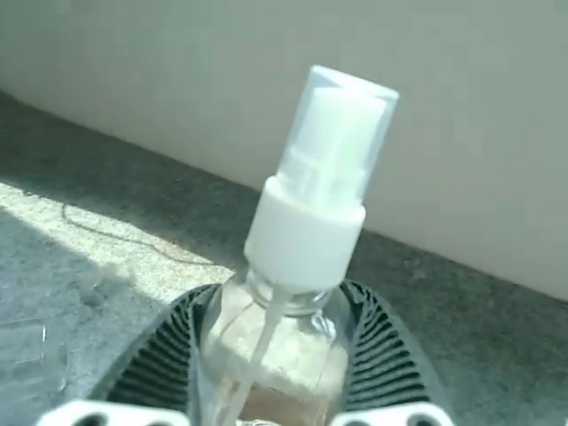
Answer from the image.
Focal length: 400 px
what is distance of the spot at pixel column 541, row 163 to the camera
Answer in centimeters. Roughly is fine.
I'd estimate 27 cm.
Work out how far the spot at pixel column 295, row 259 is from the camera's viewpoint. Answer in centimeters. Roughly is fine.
It's about 8 cm away.
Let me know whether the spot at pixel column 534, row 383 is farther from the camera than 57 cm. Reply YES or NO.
NO
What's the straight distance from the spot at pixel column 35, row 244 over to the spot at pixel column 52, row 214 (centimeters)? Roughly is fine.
Approximately 4 cm.
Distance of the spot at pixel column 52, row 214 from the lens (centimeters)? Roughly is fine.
Roughly 33 cm.
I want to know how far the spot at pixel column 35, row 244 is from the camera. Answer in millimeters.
The camera is 304 mm from the spot at pixel column 35, row 244.
